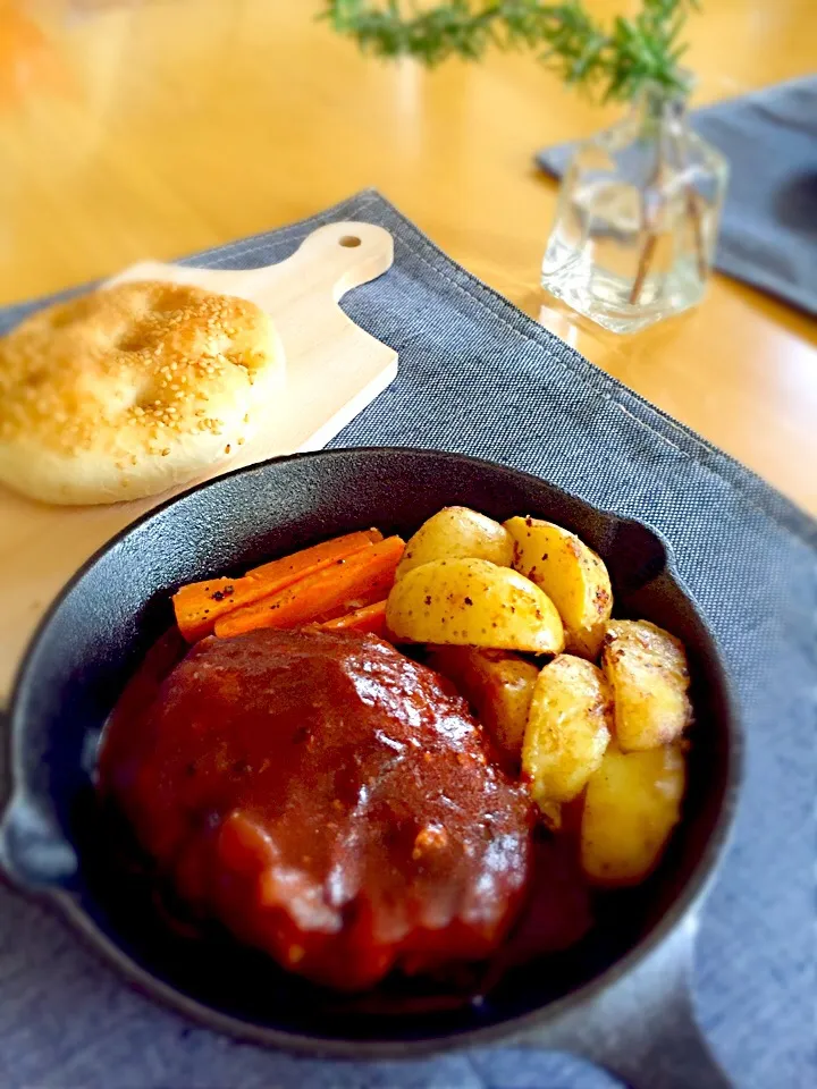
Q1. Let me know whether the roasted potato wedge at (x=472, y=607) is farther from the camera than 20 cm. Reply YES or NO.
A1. YES.

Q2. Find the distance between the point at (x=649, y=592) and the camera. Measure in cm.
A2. Roughly 35.1 cm.

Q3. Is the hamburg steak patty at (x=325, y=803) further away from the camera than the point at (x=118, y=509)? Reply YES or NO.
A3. NO.

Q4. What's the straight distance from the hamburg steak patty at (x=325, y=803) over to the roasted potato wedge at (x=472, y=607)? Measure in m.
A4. Roughly 0.069 m.

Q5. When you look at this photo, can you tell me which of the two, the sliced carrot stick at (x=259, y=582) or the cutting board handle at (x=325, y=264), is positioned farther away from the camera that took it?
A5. The cutting board handle.

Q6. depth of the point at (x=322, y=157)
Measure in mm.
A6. Roughly 359 mm.

